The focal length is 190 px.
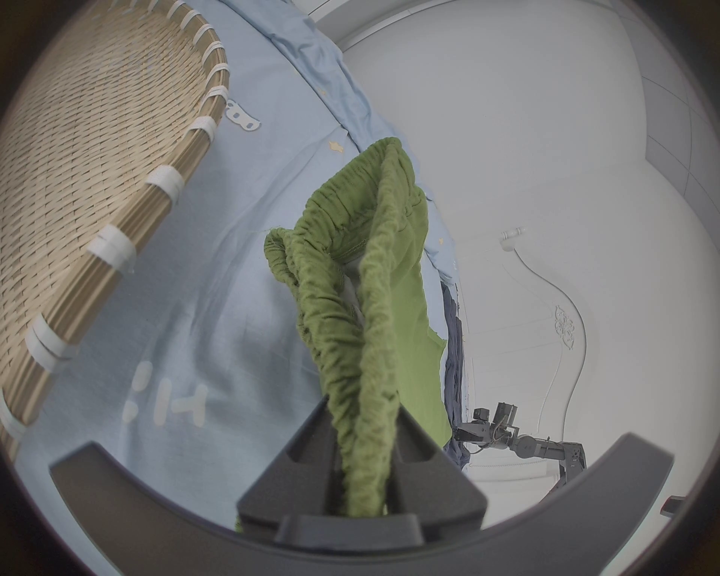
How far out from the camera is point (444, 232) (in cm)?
74.2

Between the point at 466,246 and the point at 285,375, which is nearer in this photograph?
the point at 285,375

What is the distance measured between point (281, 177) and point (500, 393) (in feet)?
3.617

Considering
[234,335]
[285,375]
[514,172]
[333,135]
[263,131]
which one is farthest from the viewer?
[514,172]

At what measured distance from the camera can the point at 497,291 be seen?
3.205 ft

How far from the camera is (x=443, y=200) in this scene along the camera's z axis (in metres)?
1.524

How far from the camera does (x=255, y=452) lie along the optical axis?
0.096m

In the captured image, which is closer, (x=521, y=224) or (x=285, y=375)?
(x=285, y=375)

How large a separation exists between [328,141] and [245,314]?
12.38 inches

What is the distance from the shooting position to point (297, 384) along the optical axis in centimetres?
14.1

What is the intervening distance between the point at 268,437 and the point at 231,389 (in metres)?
0.044

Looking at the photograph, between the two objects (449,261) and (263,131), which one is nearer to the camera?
(263,131)

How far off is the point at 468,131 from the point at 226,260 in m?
1.651

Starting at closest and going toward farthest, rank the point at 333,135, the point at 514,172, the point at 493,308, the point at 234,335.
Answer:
the point at 234,335, the point at 333,135, the point at 493,308, the point at 514,172

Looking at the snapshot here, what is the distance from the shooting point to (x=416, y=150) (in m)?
1.211

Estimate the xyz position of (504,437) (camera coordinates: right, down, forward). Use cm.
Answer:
(32.9, 33.9, 30.8)

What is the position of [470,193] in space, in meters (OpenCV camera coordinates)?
(0.939, -0.812, 1.423)

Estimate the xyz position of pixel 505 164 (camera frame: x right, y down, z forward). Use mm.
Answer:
(1151, -980, 1146)

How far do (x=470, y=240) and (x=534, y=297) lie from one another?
23.76 inches

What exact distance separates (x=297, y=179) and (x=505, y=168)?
1778 millimetres

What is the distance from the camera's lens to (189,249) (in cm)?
9.6

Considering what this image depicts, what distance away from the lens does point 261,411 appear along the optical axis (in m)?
0.111

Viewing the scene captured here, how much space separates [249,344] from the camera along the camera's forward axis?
0.390 ft
